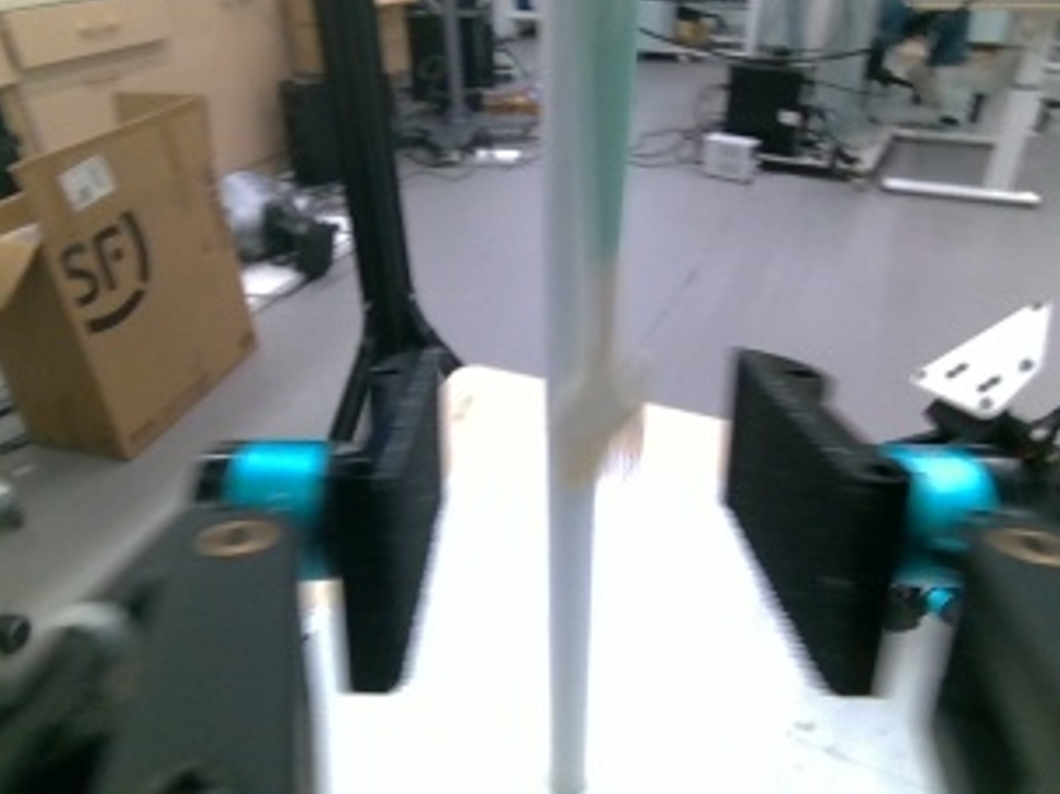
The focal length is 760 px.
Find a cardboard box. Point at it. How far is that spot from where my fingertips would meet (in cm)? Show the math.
Where the fingertips would meet: pixel (579, 424), depth ≈ 11.4 cm
Cardboard box: pixel (89, 267), depth ≈ 150.4 cm
Forward = object depth - fingertip depth = 150.4 - 11.4 = 139.0 cm
Right of the fingertips ≈ -85.7 cm
Down from the fingertips ≈ -22.0 cm
Straight-line distance = √(forward² + right² + down²) = √(139.0² + (-85.7)² + (-22.0)²) = 164.8 cm
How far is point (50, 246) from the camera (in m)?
1.415
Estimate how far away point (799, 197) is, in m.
2.876
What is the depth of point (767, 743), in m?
0.414
